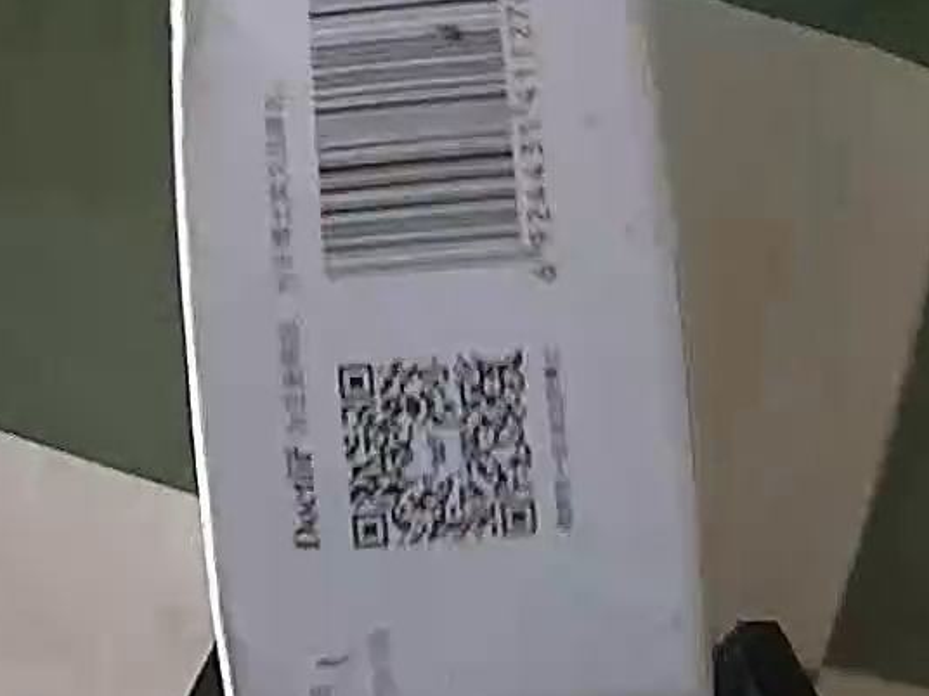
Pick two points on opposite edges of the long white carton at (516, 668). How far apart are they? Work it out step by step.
Real size ≈ 4.8 cm
Endpoints: (226, 694), (709, 651)
Apparent size = √((709 − 226)² + (694 − 651)²) = 485 px
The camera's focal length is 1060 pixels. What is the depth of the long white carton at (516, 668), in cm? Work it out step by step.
Depth = focal length × real size / apparent size = 1060 × 4.8 / 485 = 10.5 cm
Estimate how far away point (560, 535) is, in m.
0.100
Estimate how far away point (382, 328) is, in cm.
9.9
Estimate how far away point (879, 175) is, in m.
0.153
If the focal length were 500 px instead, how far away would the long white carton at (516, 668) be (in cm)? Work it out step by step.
Depth = focal length × real size / apparent size = 500 × 4.8 / 485 = 4.9 cm
